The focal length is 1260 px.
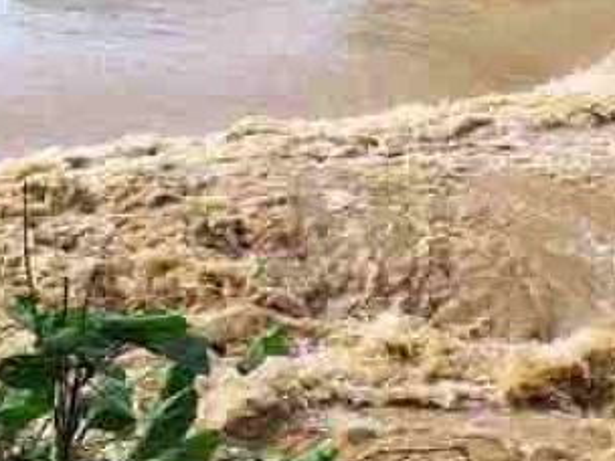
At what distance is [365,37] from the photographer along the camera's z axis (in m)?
12.1

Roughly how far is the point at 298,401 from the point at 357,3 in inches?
453

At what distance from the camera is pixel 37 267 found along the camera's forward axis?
5264mm

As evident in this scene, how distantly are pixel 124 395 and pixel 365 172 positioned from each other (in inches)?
195

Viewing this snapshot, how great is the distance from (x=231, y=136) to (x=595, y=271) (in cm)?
268

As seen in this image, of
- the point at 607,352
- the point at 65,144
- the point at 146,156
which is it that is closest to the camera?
the point at 607,352

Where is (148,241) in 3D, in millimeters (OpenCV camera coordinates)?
(-669, 46, 5456)

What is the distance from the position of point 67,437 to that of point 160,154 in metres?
5.63

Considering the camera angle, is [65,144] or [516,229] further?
[65,144]

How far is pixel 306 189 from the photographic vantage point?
19.6 feet

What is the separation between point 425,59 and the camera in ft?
35.5

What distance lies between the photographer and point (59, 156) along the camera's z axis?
6673 mm

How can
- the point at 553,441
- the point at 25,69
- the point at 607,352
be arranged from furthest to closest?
the point at 25,69 → the point at 607,352 → the point at 553,441

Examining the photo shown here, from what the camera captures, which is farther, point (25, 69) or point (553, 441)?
point (25, 69)

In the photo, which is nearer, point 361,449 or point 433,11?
point 361,449

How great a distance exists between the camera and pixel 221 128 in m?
8.66

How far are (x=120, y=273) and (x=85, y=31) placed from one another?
27.2ft

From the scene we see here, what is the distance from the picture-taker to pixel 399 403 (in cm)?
399

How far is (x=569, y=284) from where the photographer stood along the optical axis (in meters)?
5.06

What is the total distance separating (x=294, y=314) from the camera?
195 inches

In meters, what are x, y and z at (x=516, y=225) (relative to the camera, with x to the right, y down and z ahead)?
(0.94, -0.02, 5.60)

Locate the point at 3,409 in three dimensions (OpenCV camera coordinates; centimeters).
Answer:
(-31, 18, 134)

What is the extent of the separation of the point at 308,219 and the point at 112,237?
2.78 ft
